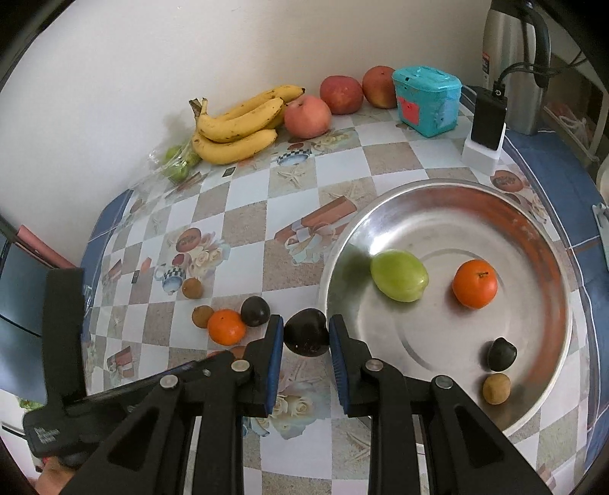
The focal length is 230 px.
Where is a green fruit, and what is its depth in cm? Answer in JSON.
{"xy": [398, 275], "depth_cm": 16.6}
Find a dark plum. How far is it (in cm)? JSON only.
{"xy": [306, 333], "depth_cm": 11.8}
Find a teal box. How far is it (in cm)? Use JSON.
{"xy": [427, 100], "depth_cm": 20.7}
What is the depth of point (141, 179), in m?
0.39
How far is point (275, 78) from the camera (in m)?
0.34
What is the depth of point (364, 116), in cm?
32.0
